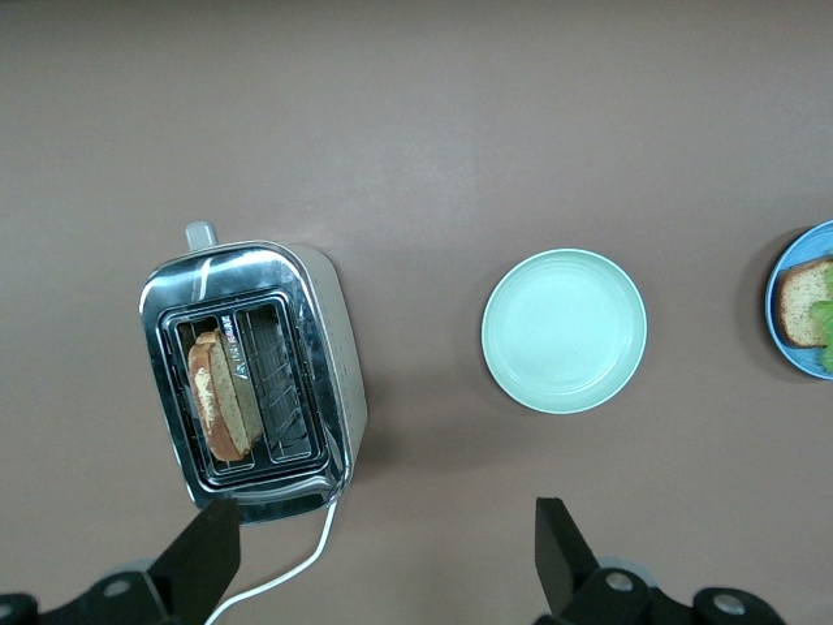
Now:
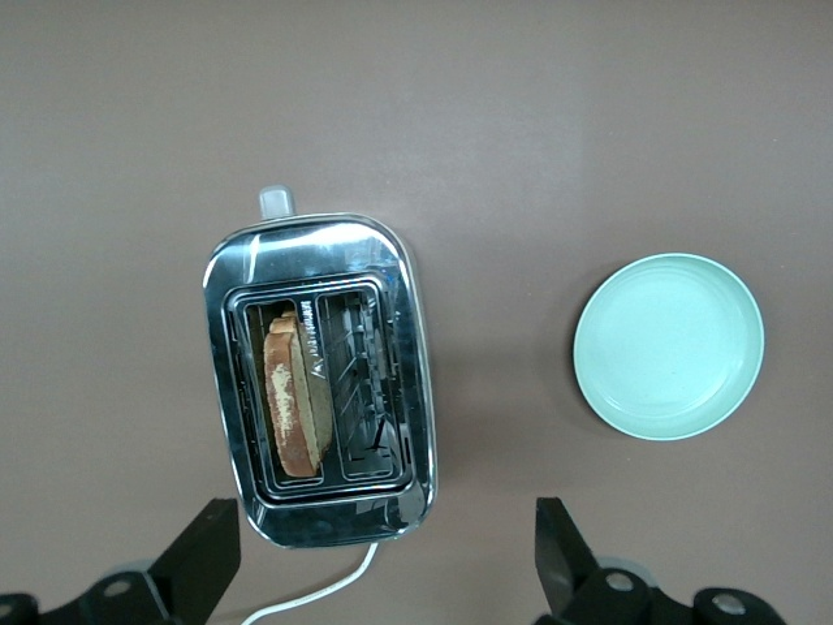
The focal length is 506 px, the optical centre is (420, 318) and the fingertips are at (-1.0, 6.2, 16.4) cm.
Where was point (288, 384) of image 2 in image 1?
[209, 383]
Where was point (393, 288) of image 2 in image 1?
[296, 299]
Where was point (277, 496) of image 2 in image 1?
[217, 482]
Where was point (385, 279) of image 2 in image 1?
[289, 292]
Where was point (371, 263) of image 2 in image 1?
[275, 280]
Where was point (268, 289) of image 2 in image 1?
[194, 308]
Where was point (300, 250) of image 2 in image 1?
[217, 274]
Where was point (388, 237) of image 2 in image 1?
[289, 258]
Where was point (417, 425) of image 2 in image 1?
[328, 411]
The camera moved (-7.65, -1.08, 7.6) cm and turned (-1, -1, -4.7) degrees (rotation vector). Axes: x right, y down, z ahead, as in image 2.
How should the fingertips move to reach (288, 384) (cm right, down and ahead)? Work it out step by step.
In image 1: (209, 383)
Lens distortion: small
Without the rotation = (209, 383) rotated by (1, 1, 4.7) degrees = (215, 357)
Shift in x = 215 - 288 = -73 px
Pixels from centre = 215 - 420 = -205 px
Depth = (focal length * move right - pixels from centre * move ahead) / shift = (506 * (-7.65) - (-205) * 7.6) / (-73) = (-3870.9 - (-1558)) / (-73) = -2312.9 / (-73) = 31.7 cm
Right of the camera = (x - centre x) * depth / focal length = (288 - 420) * 31.7 / 506 = -8.3 cm
Down from the camera = (y - centre y) * depth / focal length = (384 - 318) * 31.7 / 506 = 4.1 cm
Offset = (right, down, depth) - fingertips = (-8.3, 4.1, 31.7) - (-1.0, 6.2, 16.4) = (-7.3, -2.1, 15.3) cm
If I closed now, would that point be between the fingertips? no
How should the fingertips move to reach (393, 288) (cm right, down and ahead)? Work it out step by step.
In image 1: (296, 299)
Lens distortion: small
Without the rotation = (296, 299) rotated by (1, 1, 4.7) degrees = (308, 281)
Shift in x = 308 - 393 = -85 px
Pixels from centre = 308 - 420 = -112 px
Depth = (focal length * move right - pixels from centre * move ahead) / shift = (506 * (-7.65) - (-112) * 7.6) / (-85) = (-3870.9 - (-851.2)) / (-85) = -3019.7 / (-85) = 35.5 cm
Right of the camera = (x - centre x) * depth / focal length = (393 - 420) * 35.5 / 506 = -1.9 cm
Down from the camera = (y - centre y) * depth / focal length = (288 - 318) * 35.5 / 506 = -2.1 cm
Offset = (right, down, depth) - fingertips = (-1.9, -2.1, 35.5) - (-1.0, 6.2, 16.4) = (-0.9, -8.3, 19.1) cm
If I closed now, would that point be between the fingertips? no
